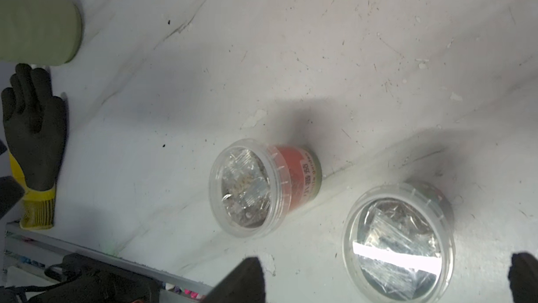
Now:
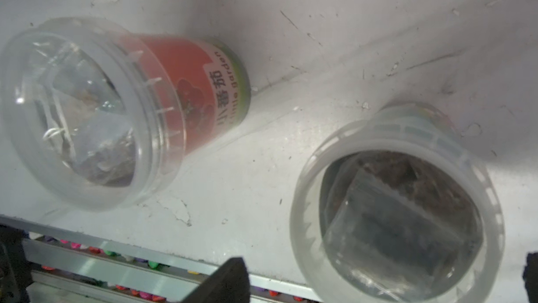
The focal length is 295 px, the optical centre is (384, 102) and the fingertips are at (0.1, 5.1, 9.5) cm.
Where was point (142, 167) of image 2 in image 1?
[270, 214]
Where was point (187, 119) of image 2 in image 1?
[292, 189]
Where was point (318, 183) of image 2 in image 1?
[356, 219]
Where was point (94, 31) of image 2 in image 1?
[257, 144]
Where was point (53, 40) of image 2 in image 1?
[239, 149]
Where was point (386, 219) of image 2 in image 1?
[391, 241]
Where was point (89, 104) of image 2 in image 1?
[248, 180]
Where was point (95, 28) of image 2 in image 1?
[257, 142]
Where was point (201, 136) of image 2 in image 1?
[295, 202]
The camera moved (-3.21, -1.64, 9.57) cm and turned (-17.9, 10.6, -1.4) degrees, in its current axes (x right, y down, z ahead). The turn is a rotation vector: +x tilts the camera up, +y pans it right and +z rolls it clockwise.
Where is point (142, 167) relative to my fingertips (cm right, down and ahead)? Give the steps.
Same point in image 1: (270, 214)
Lens distortion: small
Corrected for the turn = (270, 214) rotated by (17.9, -10.6, 1.4) degrees = (210, 119)
Parallax in x = 210 - 142 = 68 px
Pixels from centre = 210 - 384 = -174 px
Depth = (focal length * move right - pixels from centre * move ahead) / parallax = (295 * (-3.21) - (-174) * 9.57) / 68 = (-946.95 - (-1665.18)) / 68 = 718.23 / 68 = 10.6 cm
Right of the camera = (x - centre x) * depth / focal length = (142 - 384) * 10.6 / 295 = -8.7 cm
Down from the camera = (y - centre y) * depth / focal length = (167 - 102) * 10.6 / 295 = 2.3 cm
From the fingertips = (right, down, depth) - fingertips = (-8.7, 2.3, 10.6) - (0.1, 5.1, 9.5) = (-8.8, -2.8, 1.1) cm
Would closing now pinch that exact spot? no
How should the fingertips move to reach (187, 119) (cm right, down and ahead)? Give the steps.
Same point in image 1: (292, 189)
Lens distortion: small
Corrected for the turn = (292, 189) rotated by (17.9, -10.6, 1.4) degrees = (232, 94)
Parallax in x = 232 - 187 = 45 px
Pixels from centre = 232 - 384 = -152 px
Depth = (focal length * move right - pixels from centre * move ahead) / parallax = (295 * (-3.21) - (-152) * 9.57) / 45 = (-946.95 - (-1454.64)) / 45 = 507.69 / 45 = 11.3 cm
Right of the camera = (x - centre x) * depth / focal length = (187 - 384) * 11.3 / 295 = -7.5 cm
Down from the camera = (y - centre y) * depth / focal length = (119 - 102) * 11.3 / 295 = 0.7 cm
From the fingertips = (right, down, depth) - fingertips = (-7.5, 0.7, 11.3) - (0.1, 5.1, 9.5) = (-7.6, -4.4, 1.8) cm
Would closing now pinch that exact spot? no
